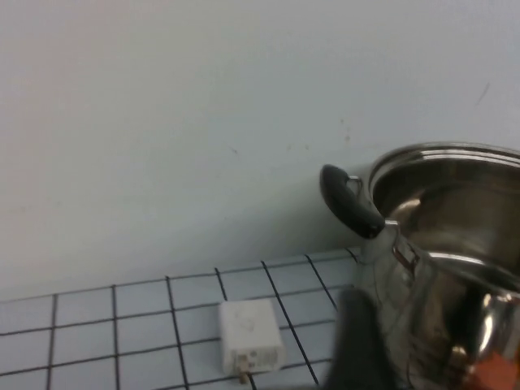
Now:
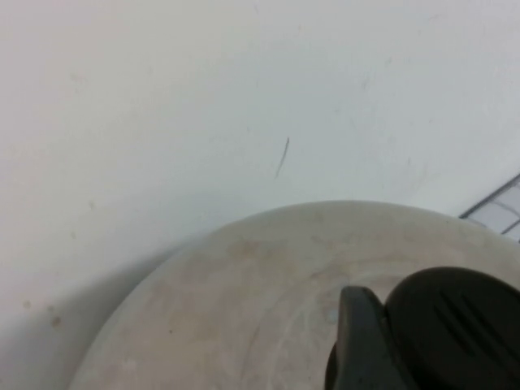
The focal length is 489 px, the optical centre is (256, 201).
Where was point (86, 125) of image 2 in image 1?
[397, 39]
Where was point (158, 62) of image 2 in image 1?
[434, 17]
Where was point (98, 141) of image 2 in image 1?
[399, 48]
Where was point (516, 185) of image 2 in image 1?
out of view
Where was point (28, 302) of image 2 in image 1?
[344, 121]
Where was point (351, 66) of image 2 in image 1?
out of view
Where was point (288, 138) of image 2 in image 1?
[485, 80]
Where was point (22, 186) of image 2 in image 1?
[365, 59]
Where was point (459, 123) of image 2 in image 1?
out of view
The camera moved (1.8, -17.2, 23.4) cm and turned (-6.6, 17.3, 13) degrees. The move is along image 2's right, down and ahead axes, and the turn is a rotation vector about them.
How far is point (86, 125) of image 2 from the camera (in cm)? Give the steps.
In image 1: (397, 39)
Lens distortion: small
Without the rotation = (397, 39) rotated by (6.6, -17.3, -13) degrees = (203, -32)
Shift in y = -32 - 125 = -157 px
Pixels from centre = -32 - 201 = -233 px
Depth = (focal length · move down - pixels from centre · move ahead) / shift = (489 · (-17.2) - (-233) · 23.4) / (-157) = (-8410.8 - (-5452.2)) / (-157) = -2958.6 / (-157) = 18.8 cm
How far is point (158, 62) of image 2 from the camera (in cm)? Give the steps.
In image 1: (434, 17)
Lens distortion: small
Without the rotation = (434, 17) rotated by (6.6, -17.3, -13) degrees = (234, -59)
Shift in y = -59 - 62 = -121 px
Pixels from centre = -59 - 201 = -260 px
Depth = (focal length · move down - pixels from centre · move ahead) / shift = (489 · (-17.2) - (-260) · 23.4) / (-121) = (-8410.8 - (-6084)) / (-121) = -2326.8 / (-121) = 19.2 cm
